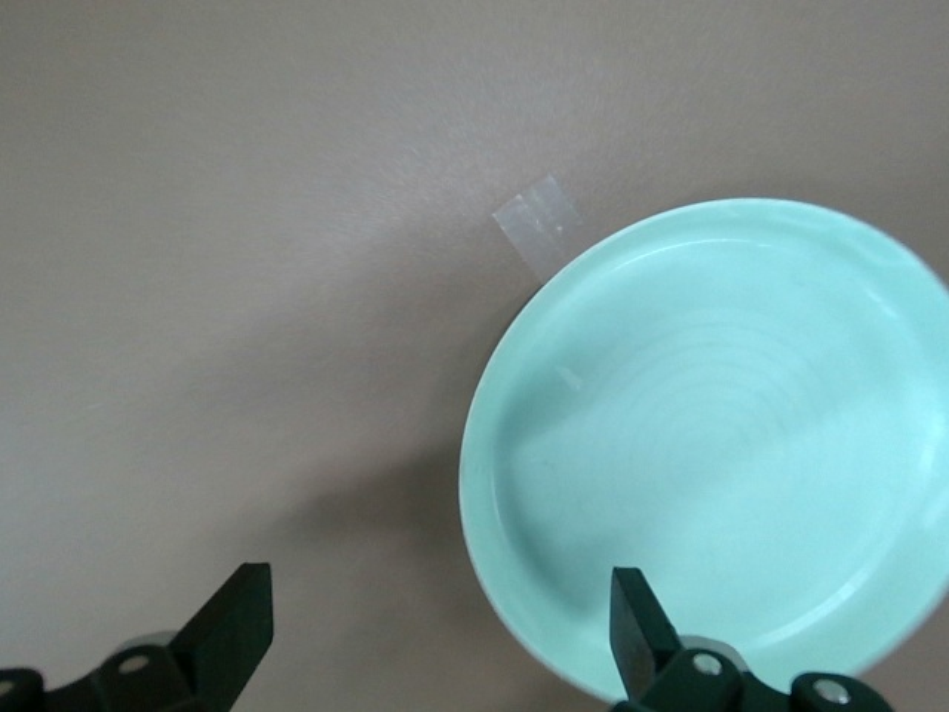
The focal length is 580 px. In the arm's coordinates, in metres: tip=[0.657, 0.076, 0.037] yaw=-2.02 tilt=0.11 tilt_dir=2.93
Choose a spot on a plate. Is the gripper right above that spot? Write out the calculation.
Plate: at (709, 411)
Spot straight below the gripper: (447, 515)
Gap right in the image ~ 0.090 m
Gap up in the image ~ 0.037 m
Image right, in the arm's axes = (cos(yaw), sin(yaw)) = (cos(-2.02), sin(-2.02)) = (-0.434, -0.901)
Image up, in the arm's axes = (-sin(yaw), cos(yaw)) = (0.901, -0.434)
Move = gap right * image right + gap up * image up = 0.090 * (-0.434, -0.901) + 0.037 * (0.901, -0.434) = (-0.006, -0.097) m
New position = tip + move = (0.657, 0.076) + (-0.006, -0.097) = (0.651, -0.021) m
Length of the move = sqrt((-0.006)**2 + (-0.097)**2) = 0.097 m
Lined up (within 0.02 m)? 0.097 >= 0.02, so no
